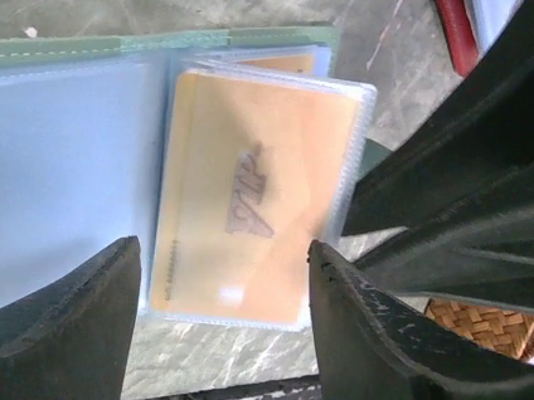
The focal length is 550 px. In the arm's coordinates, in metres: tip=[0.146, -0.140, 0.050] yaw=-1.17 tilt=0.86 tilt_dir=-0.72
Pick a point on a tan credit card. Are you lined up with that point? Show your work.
Tan credit card: at (260, 135)
Going straight down, the gripper lands at: (130, 193)
Gap right in the image: about 0.031 m
Gap up in the image: about 0.019 m
Image right, in the arm's axes = (cos(yaw), sin(yaw)) = (cos(-1.17), sin(-1.17)) = (0.390, -0.921)
Image up, in the arm's axes = (-sin(yaw), cos(yaw)) = (0.921, 0.390)
Move = gap right * image right + gap up * image up = 0.031 * (0.390, -0.921) + 0.019 * (0.921, 0.390) = (0.030, -0.021) m
Target = tip + move = (0.146, -0.140) + (0.030, -0.021) = (0.176, -0.161) m
Length of the move = sqrt(0.030^2 + (-0.021)^2) = 0.037 m
Lined up (within 0.02 m)? 0.037 >= 0.02, so no
